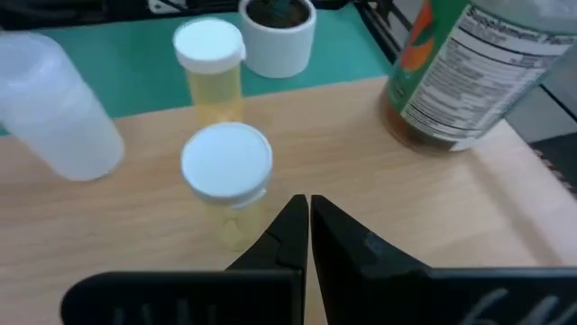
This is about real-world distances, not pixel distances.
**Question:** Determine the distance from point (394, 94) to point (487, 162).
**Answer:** Looks like 69 mm.

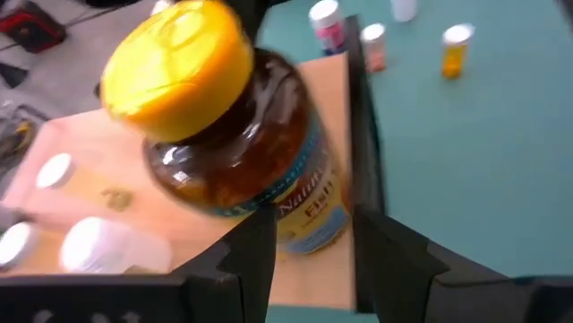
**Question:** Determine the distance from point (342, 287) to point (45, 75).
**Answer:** Looks like 3706 mm.

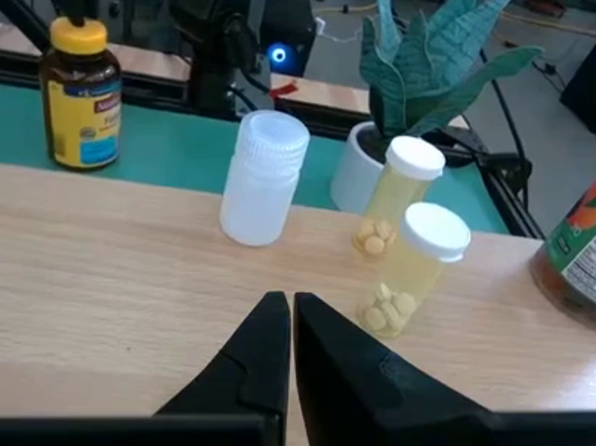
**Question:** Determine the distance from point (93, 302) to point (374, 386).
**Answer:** Looks like 158 mm.

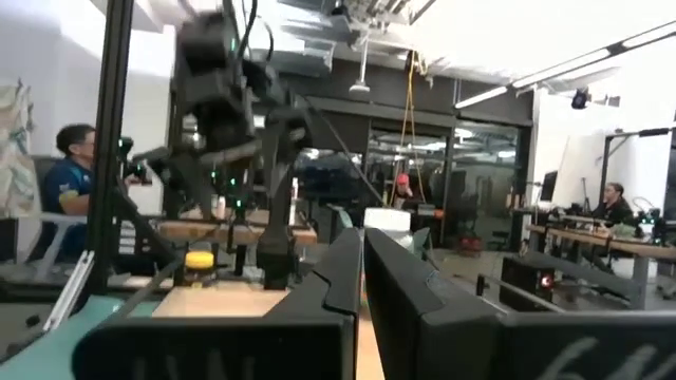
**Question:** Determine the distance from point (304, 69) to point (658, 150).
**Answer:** Looks like 3674 mm.

